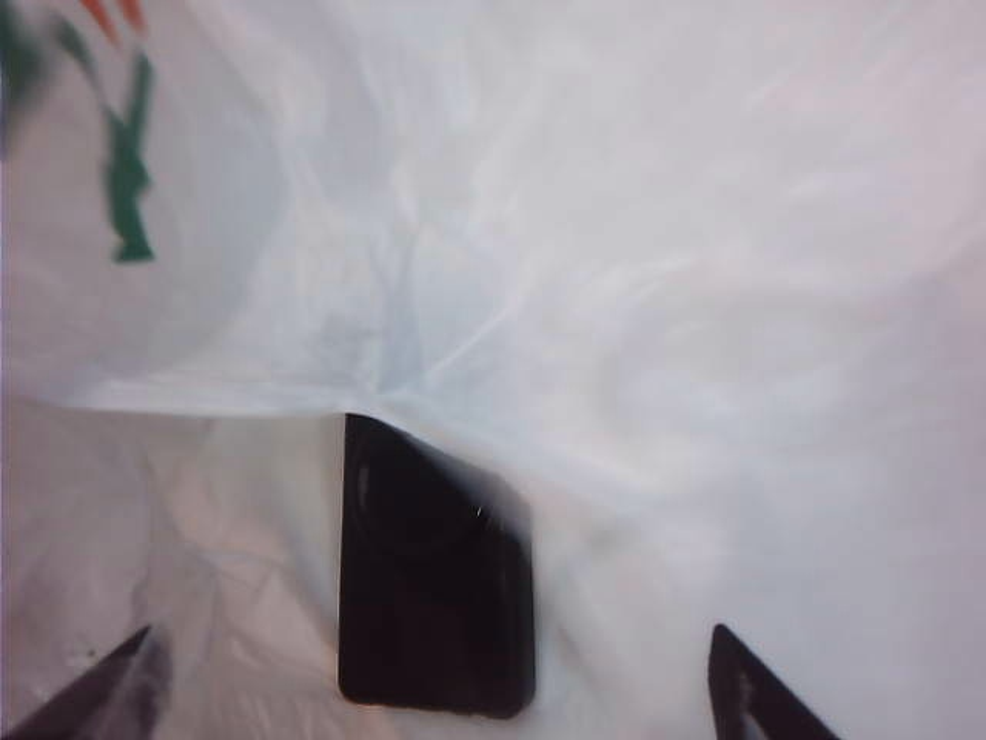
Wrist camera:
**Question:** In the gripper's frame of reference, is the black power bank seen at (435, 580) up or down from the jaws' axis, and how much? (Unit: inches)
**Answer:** Down by 4 in.

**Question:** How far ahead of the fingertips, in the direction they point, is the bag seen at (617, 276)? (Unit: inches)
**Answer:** 6 in.

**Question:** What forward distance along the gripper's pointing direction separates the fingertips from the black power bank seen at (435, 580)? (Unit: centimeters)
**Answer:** 10 cm.

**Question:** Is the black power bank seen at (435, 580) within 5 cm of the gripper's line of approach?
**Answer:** No.

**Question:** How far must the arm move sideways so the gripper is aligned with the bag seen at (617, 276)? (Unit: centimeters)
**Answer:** Right by 4 cm.

